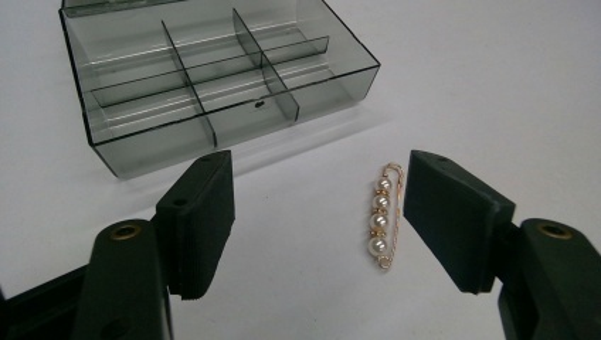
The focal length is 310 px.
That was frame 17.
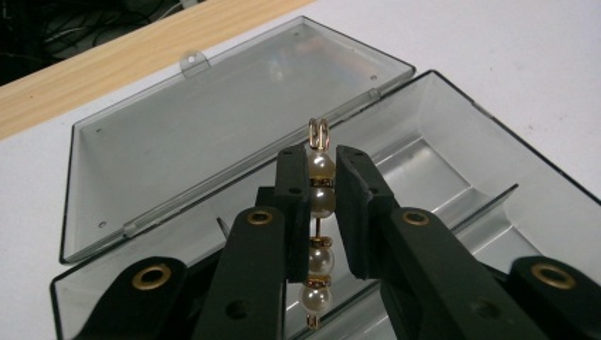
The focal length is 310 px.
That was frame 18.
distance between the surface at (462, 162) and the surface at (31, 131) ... 28.2 centimetres
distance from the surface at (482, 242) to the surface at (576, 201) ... 4.2 centimetres
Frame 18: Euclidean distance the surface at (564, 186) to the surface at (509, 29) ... 15.1 centimetres
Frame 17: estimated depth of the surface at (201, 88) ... 23.3 centimetres
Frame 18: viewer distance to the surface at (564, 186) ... 11.3 centimetres
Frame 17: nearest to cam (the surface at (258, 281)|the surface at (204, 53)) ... the surface at (258, 281)
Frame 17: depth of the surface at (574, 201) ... 22.6 centimetres
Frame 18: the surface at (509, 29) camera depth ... 21.2 centimetres
